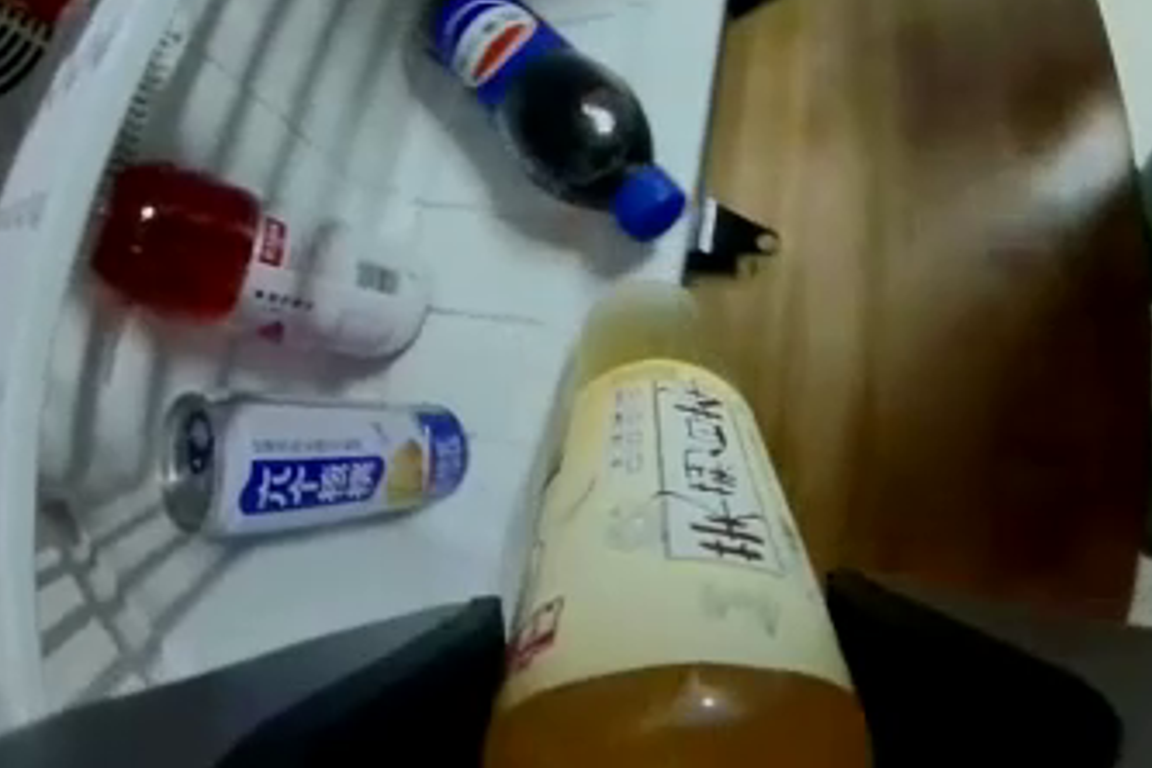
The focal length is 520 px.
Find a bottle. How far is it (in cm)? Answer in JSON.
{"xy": [569, 119], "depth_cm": 21.0}
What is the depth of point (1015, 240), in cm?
24.9
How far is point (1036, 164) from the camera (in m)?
0.25
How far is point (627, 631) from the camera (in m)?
0.06
